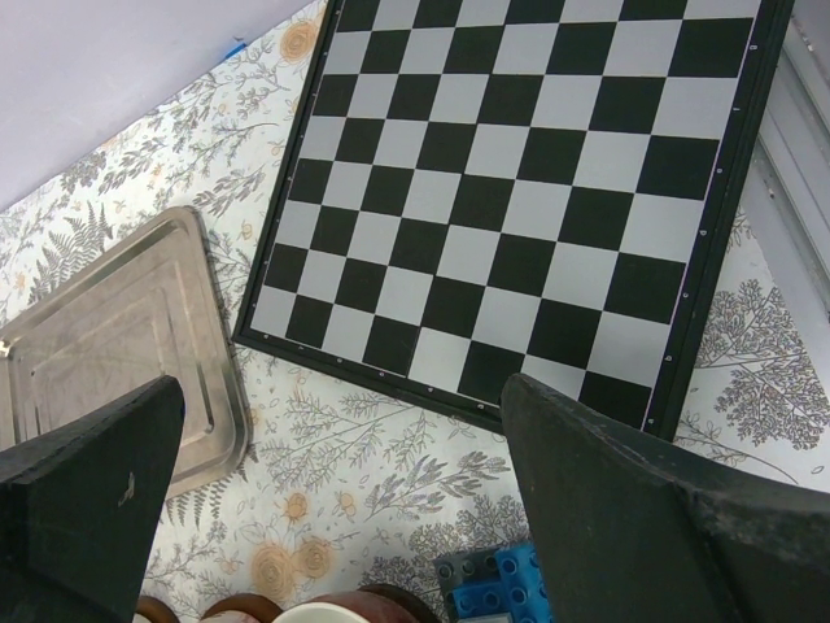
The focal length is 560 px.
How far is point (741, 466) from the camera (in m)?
0.296
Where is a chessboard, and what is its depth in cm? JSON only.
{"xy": [516, 158], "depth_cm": 36.2}
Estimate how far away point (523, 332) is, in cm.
34.3
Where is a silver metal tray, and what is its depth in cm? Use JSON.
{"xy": [123, 327], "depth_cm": 56.0}
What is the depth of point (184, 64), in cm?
55.2
